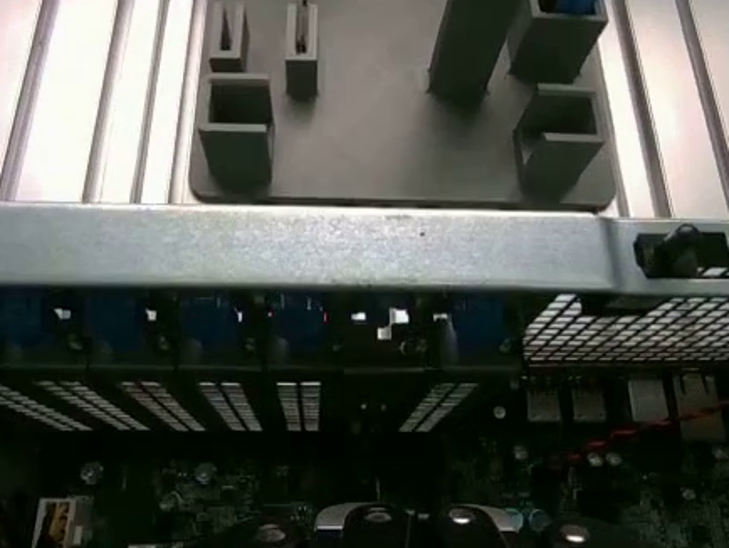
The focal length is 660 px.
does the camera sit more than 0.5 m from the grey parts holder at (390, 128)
No.

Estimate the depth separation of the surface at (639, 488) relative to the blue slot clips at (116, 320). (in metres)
0.110 m.

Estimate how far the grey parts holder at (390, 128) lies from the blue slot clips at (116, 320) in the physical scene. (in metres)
0.215 m.

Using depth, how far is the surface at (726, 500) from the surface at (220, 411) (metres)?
0.199 m.

